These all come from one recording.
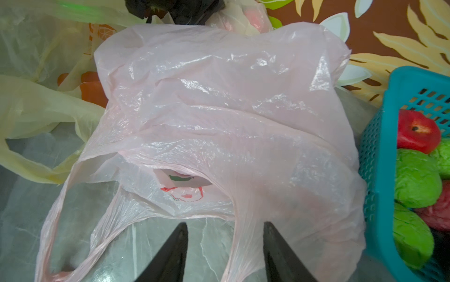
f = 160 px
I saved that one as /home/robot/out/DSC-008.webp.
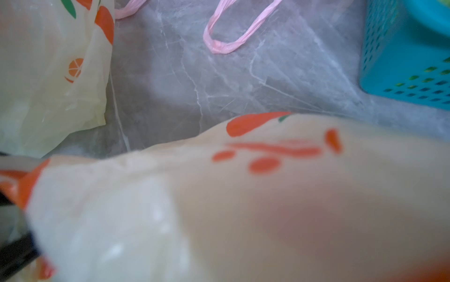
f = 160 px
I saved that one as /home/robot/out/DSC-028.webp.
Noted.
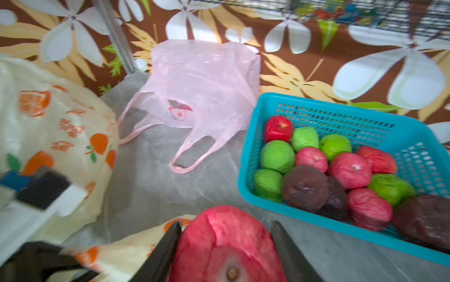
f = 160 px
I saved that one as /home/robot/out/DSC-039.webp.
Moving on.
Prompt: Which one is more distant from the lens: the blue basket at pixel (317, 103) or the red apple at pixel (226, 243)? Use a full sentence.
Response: Of the blue basket at pixel (317, 103) and the red apple at pixel (226, 243), the one sitting further away is the blue basket.

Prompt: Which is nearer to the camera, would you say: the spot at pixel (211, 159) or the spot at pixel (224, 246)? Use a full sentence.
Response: Between the spot at pixel (211, 159) and the spot at pixel (224, 246), the one that comes first in depth is the spot at pixel (224, 246).

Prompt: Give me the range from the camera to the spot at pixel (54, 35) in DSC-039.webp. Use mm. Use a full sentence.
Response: The camera is separated from the spot at pixel (54, 35) in DSC-039.webp by 452 millimetres.

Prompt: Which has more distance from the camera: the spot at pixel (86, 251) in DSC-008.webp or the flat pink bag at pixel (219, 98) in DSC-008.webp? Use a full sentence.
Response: Between the flat pink bag at pixel (219, 98) in DSC-008.webp and the spot at pixel (86, 251) in DSC-008.webp, the one lying at greater depth is the spot at pixel (86, 251) in DSC-008.webp.

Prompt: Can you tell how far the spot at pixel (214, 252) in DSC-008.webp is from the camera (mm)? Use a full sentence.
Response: The z-distance from the camera to the spot at pixel (214, 252) in DSC-008.webp is 215 millimetres.

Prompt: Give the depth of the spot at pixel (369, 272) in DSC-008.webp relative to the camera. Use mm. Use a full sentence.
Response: Looking through the camera, the spot at pixel (369, 272) in DSC-008.webp is about 205 millimetres away.

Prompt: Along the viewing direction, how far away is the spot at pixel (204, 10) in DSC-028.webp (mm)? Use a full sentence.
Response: The estimated depth of the spot at pixel (204, 10) in DSC-028.webp from the camera is 259 millimetres.

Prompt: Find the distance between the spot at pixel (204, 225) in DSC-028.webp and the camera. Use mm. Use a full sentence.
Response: The spot at pixel (204, 225) in DSC-028.webp sits 107 millimetres from the camera.

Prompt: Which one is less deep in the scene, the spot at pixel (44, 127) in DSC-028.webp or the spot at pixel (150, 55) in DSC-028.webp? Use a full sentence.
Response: Looking at the spot at pixel (44, 127) in DSC-028.webp and the spot at pixel (150, 55) in DSC-028.webp, what sits nearer the lens is the spot at pixel (44, 127) in DSC-028.webp.

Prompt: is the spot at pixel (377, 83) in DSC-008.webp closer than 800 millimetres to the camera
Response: yes

